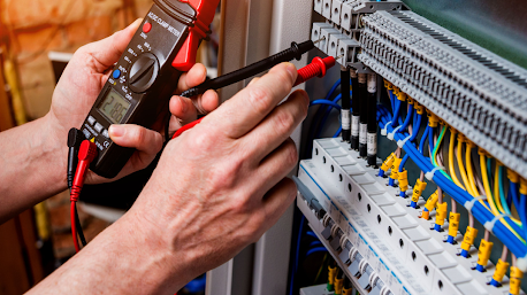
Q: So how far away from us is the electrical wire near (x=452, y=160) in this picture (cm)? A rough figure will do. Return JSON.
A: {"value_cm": 46}
